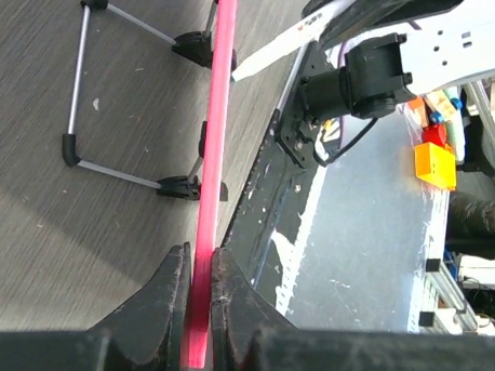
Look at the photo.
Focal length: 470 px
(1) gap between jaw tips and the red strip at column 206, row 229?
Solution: roughly 0.012 metres
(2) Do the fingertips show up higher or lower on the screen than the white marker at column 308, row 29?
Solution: lower
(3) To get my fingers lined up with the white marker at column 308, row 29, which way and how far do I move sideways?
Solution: right 0.055 metres
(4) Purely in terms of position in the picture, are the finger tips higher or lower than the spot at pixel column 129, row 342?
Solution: higher
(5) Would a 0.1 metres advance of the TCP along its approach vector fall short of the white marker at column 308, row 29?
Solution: yes
